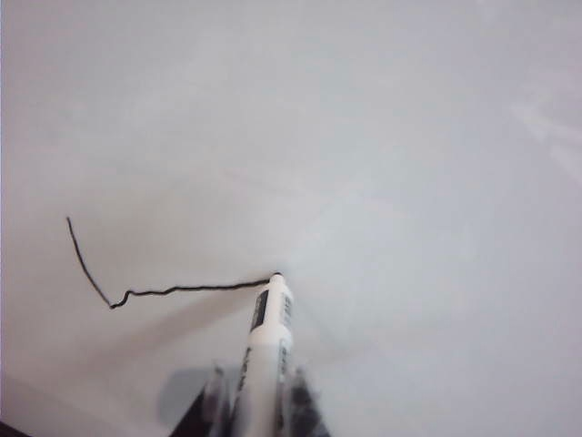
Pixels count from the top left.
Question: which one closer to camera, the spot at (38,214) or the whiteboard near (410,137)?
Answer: The whiteboard near (410,137)

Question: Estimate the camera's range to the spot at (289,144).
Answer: 17.1 cm

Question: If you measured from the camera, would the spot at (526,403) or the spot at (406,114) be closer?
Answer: The spot at (406,114)

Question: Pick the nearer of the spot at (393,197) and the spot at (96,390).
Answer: The spot at (393,197)

